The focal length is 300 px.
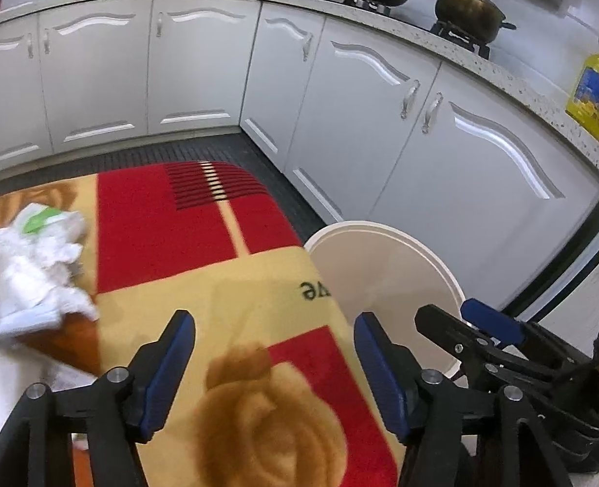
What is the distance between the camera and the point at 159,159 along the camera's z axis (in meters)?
1.170

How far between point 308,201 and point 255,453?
3.325 ft

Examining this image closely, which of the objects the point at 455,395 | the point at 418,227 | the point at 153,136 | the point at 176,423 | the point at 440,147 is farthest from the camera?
the point at 153,136

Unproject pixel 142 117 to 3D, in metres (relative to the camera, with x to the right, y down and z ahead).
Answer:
(-0.685, -0.565, 1.114)

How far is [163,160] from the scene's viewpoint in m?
1.174

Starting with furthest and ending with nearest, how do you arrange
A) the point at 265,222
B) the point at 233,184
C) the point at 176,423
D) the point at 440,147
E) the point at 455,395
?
1. the point at 440,147
2. the point at 233,184
3. the point at 265,222
4. the point at 176,423
5. the point at 455,395

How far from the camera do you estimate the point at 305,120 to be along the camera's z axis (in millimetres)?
1005

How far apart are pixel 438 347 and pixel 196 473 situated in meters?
0.387

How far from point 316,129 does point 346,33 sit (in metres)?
0.346

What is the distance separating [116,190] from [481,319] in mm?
367

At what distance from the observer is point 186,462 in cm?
13.8

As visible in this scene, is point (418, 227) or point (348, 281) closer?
point (348, 281)

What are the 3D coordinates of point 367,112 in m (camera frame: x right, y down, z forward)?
(0.195, -0.364, 0.767)

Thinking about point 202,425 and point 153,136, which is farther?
point 153,136

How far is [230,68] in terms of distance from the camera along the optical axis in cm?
116.7

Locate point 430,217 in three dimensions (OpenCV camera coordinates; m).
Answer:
(0.327, -0.063, 0.696)

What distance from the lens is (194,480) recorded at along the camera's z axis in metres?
0.131

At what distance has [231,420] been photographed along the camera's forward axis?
166 mm

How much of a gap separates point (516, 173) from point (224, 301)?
0.592 metres

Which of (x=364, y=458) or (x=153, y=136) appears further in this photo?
(x=153, y=136)

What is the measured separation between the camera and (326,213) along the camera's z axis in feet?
3.381

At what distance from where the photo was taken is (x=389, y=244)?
1.552ft

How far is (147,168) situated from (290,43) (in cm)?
91.1
